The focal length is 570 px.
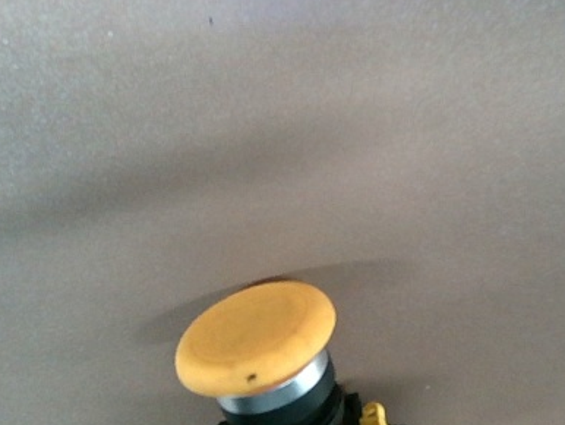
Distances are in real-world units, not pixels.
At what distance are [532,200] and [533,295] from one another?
27mm

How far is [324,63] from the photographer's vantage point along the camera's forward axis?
131mm

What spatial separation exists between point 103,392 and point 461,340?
0.103 metres

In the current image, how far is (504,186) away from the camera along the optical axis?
0.450 feet

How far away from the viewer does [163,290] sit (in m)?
0.153

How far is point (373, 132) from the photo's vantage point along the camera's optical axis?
0.135 m

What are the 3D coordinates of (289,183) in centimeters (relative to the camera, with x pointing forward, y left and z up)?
(14.1, -0.2, 0.7)

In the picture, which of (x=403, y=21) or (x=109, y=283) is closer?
(x=403, y=21)

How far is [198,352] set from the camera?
0.420ft

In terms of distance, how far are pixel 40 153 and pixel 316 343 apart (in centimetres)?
7.9

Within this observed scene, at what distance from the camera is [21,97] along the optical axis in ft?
0.454

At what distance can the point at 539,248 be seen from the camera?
0.142m

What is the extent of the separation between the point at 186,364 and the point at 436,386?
0.244 ft

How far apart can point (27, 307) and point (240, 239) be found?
61 mm

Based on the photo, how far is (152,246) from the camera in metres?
0.149

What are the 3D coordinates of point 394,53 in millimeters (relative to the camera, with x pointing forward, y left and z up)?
(129, -25, 36)

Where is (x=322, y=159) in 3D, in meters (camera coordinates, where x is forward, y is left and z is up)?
(0.138, -0.010, 0.013)

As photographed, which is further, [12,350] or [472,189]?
[12,350]

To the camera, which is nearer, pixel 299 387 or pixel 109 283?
pixel 299 387

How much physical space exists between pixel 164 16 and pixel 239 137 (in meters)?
0.030

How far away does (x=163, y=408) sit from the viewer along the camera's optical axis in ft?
0.543
